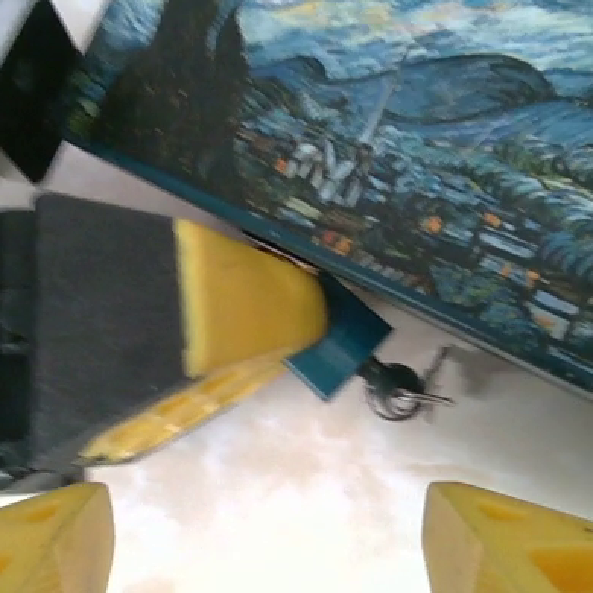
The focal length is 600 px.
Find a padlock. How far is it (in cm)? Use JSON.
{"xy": [338, 345], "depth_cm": 14.3}
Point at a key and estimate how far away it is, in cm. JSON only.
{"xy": [403, 393], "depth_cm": 16.6}
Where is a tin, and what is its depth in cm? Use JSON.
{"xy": [493, 143], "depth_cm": 10.4}
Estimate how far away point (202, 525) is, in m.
0.200
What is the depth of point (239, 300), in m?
0.128
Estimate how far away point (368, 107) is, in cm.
11.8
